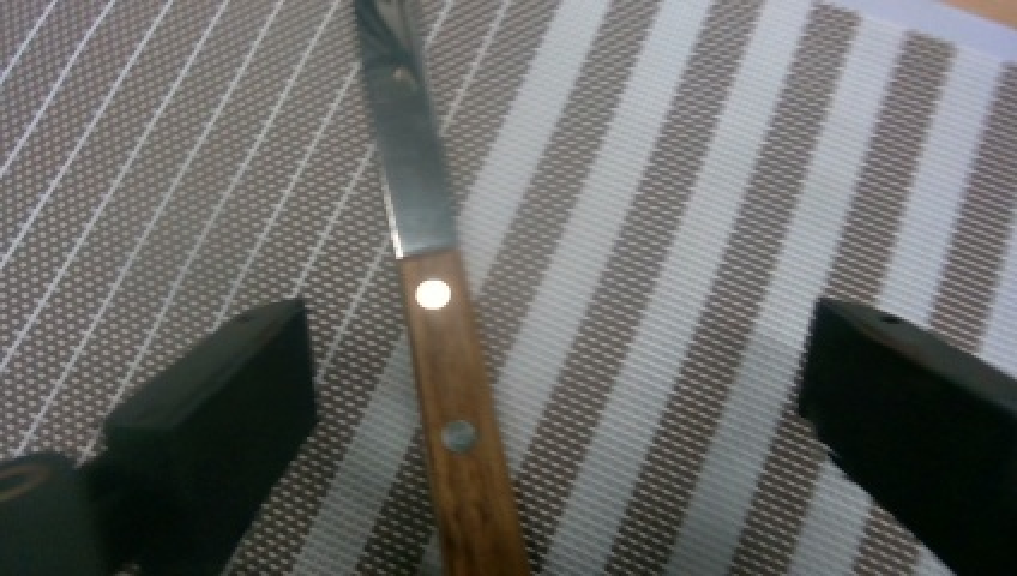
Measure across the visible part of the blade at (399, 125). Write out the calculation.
Physical size ≈ 1.2 cm
Edges: (378, 129), (432, 120)
Size in the image = √((432 - 378)² + (129 - 120)²) = 55 px
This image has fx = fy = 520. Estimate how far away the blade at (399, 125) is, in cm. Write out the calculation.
Depth = focal length × physical size / size in the image = 520 × 1.2 / 55 = 11.3 cm
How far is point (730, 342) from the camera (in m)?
0.110
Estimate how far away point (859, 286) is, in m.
0.113
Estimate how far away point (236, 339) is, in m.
0.074
